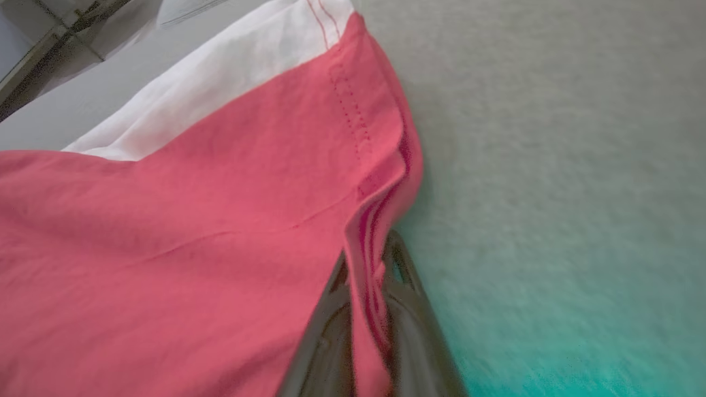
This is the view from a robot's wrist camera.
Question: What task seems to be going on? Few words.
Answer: Handling or folding a garment

Question: Seen from the camera, which is farther off, the red cloth at <139, 236> or the point at <484, 324>?
Answer: Probably the red cloth at <139, 236>.

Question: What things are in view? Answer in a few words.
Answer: Red and white fabric, gripper jaws, grey surface

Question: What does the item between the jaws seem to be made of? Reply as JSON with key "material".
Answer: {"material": "fabric"}

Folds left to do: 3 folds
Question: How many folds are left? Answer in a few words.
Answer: 3 folds

